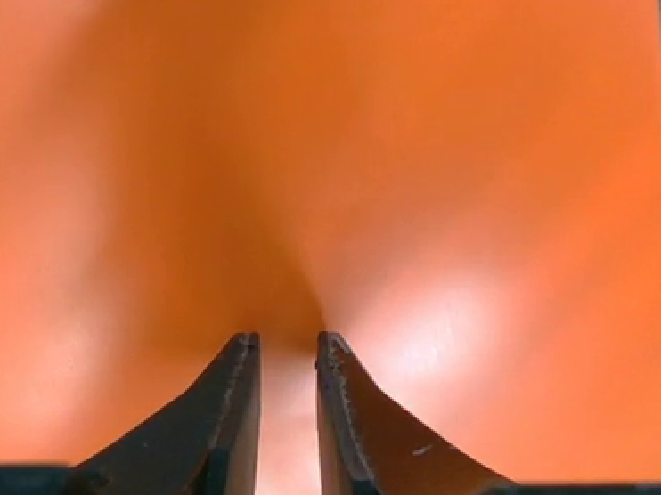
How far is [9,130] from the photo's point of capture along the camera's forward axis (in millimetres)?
132

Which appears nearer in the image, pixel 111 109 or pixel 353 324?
pixel 111 109

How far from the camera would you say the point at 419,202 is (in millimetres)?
150

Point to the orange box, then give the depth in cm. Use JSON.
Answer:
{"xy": [59, 154], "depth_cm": 13.4}

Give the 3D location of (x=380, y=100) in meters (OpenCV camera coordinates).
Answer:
(0.010, -0.030, 0.143)

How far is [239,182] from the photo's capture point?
142 millimetres

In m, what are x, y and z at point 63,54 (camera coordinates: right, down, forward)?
(-0.051, -0.037, 0.130)

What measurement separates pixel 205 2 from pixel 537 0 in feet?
0.215

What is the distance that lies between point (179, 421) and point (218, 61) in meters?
0.073

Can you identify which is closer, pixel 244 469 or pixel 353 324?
pixel 244 469

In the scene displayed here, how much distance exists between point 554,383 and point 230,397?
0.093m

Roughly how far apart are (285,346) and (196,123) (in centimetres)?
5.2

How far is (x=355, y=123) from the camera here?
0.469 ft

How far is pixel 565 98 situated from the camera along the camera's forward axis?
14.9cm

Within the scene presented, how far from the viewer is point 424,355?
160 millimetres

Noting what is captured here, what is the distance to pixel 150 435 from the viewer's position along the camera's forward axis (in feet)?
0.292

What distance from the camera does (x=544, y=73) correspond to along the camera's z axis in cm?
14.7
